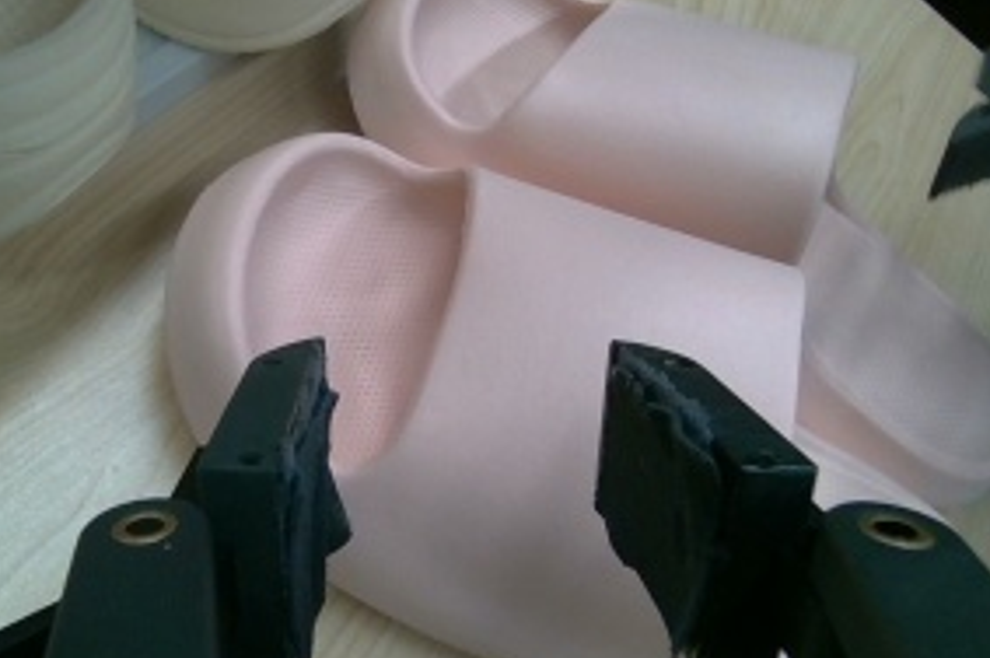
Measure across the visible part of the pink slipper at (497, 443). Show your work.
Real size ≈ 10.6 cm
Opposite edges: (437, 634), (574, 200)
Size in pixels = sqrt((574 - 437)^2 + (634 - 200)^2) = 455 px
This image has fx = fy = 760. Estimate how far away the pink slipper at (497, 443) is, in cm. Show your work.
Depth = focal length * real size / size in pixels = 760 * 10.6 / 455 = 17.7 cm
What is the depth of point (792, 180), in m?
0.193
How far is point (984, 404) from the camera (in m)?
0.268
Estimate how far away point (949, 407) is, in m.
0.260
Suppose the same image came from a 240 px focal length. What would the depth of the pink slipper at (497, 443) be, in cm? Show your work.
Depth = focal length * real size / size in pixels = 240 * 10.6 / 455 = 5.6 cm
